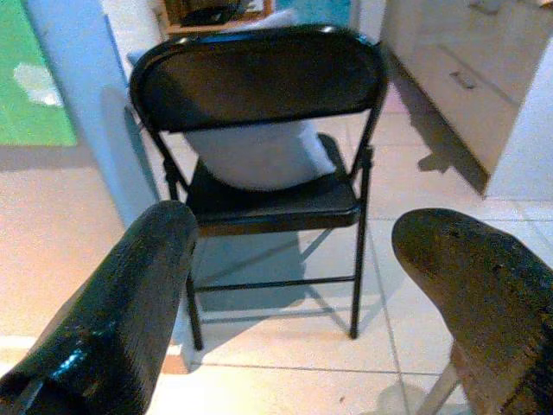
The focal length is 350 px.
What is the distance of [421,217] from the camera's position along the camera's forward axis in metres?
0.096

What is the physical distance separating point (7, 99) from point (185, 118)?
235mm

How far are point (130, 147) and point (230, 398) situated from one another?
0.579 m

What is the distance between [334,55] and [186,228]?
0.479 meters

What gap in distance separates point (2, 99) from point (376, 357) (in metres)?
0.849

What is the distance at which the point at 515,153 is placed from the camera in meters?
1.083

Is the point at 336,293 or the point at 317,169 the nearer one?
the point at 317,169

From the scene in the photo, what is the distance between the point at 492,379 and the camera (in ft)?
0.236

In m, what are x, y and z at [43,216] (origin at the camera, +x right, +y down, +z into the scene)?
(-0.379, 0.021, 0.566)

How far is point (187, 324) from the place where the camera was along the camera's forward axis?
0.836 m

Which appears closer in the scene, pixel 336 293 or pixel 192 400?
pixel 192 400

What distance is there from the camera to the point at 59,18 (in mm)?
407

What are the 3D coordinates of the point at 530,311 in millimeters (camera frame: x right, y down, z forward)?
(45, 19, 61)

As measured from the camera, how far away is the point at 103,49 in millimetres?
497

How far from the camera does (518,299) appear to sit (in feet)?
0.207

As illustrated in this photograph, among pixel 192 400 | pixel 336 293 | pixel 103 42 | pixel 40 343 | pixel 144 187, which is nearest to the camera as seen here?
pixel 40 343

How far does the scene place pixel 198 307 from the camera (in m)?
0.966

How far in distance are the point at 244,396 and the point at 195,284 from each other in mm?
356

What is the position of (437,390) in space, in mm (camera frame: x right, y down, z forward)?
(249, 289, 539)

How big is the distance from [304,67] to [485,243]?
49.0 cm

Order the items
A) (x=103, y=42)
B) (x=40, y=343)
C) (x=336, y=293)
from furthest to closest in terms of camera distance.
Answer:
(x=336, y=293) > (x=103, y=42) > (x=40, y=343)

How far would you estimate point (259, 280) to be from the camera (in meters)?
1.020

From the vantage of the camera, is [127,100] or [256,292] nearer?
[127,100]
